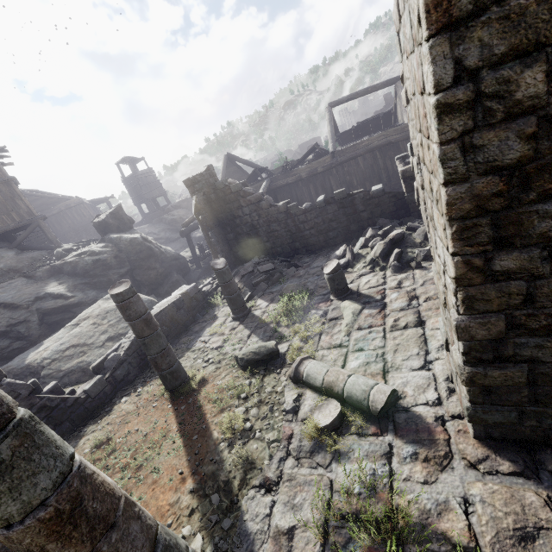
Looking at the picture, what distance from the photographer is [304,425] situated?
199 inches

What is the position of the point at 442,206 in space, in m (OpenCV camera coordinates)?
(1.58, -0.66, 2.62)

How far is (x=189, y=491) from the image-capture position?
181 inches

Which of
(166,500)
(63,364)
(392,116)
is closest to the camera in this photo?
(166,500)

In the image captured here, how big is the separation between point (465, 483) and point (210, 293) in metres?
10.9

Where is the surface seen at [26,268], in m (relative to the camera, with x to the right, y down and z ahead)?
(-16.17, -0.47, 17.88)

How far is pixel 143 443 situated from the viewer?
5.88 metres

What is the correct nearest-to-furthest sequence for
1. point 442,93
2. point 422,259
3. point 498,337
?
point 442,93 → point 498,337 → point 422,259

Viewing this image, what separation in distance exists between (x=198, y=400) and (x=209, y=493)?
7.54 feet

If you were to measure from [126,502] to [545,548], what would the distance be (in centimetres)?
403

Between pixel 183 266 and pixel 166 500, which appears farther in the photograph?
pixel 183 266

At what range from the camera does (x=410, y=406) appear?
461 cm

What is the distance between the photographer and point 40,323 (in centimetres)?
1330

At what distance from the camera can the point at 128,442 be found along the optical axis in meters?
6.04

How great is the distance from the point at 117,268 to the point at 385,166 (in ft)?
57.1

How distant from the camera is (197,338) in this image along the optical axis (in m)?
9.99

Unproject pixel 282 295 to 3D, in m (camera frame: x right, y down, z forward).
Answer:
(0.24, 0.73, 10.39)

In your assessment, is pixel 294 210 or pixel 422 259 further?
pixel 294 210

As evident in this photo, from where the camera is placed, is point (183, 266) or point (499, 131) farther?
point (183, 266)

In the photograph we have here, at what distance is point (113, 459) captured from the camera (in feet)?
18.8

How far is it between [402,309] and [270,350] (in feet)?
11.4

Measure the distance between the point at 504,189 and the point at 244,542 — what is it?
515 cm

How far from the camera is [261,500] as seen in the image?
4160 millimetres
